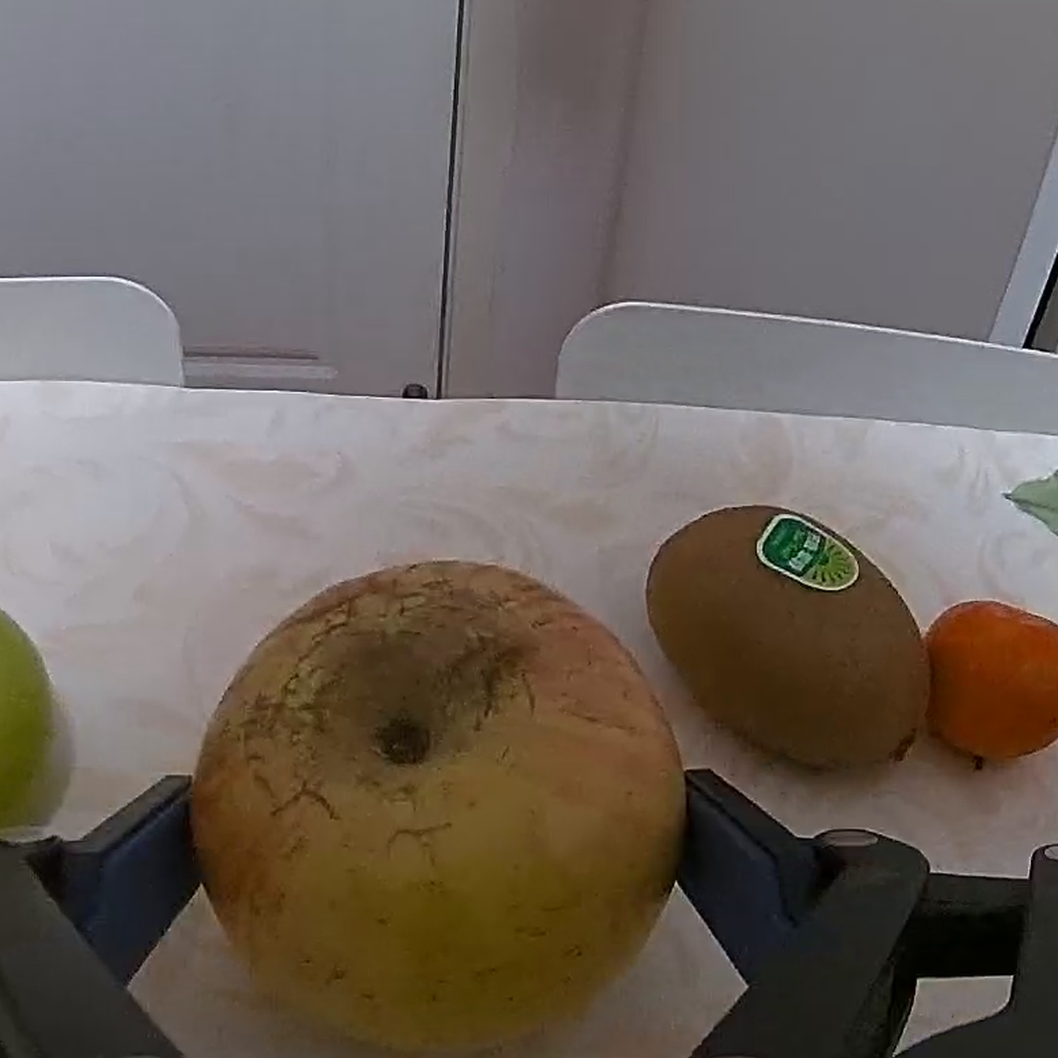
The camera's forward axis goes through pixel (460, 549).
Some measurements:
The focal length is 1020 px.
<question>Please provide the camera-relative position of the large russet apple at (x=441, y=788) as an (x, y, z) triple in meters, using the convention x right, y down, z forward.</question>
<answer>(0.000, 0.026, 0.117)</answer>
